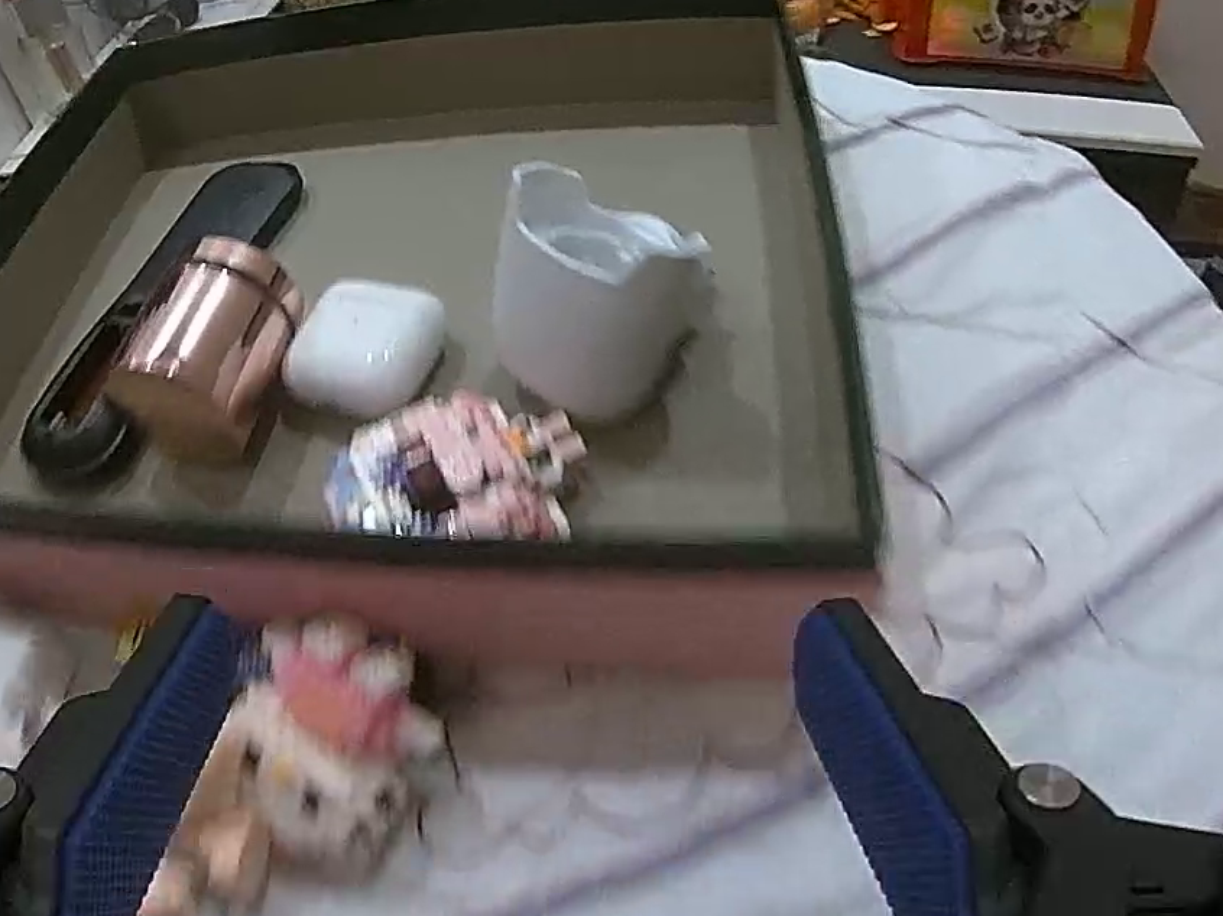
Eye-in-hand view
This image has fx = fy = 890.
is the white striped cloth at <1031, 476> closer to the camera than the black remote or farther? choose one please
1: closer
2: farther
1
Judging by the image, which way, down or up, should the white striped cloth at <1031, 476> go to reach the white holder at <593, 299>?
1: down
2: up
2
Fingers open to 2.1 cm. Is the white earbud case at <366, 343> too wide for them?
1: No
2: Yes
2
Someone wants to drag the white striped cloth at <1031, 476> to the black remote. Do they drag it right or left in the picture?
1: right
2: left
2
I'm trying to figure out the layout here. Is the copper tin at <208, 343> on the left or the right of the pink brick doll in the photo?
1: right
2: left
2
